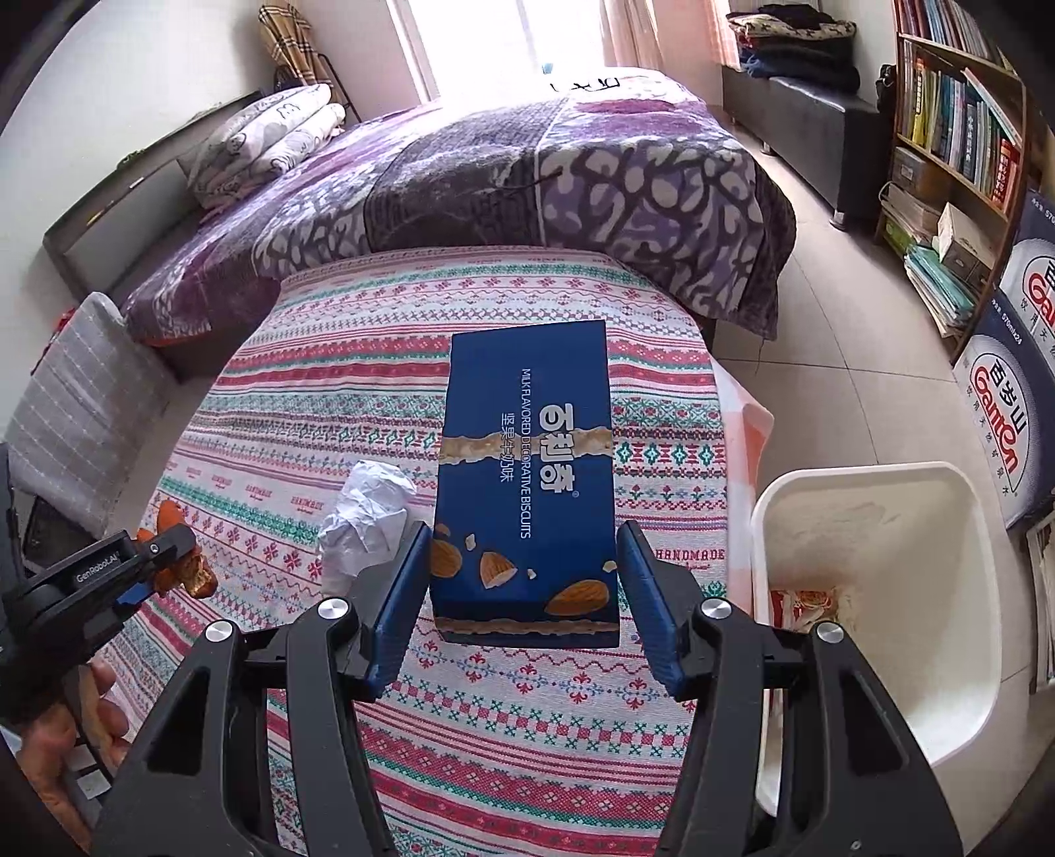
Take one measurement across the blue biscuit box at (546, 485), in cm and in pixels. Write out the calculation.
Real size: about 5.2 cm
Endpoints: (437, 490), (613, 483)
Apparent size = sqrt((613 - 437)^2 + (490 - 483)^2) = 176 px
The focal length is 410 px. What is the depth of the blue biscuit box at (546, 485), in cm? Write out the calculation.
Depth = focal length * real size / apparent size = 410 * 5.2 / 176 = 12.1 cm
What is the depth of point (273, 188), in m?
1.011
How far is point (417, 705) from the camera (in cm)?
19.2
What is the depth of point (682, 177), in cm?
38.2
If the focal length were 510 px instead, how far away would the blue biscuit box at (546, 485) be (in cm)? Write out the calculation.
Depth = focal length * real size / apparent size = 510 * 5.2 / 176 = 15.1 cm
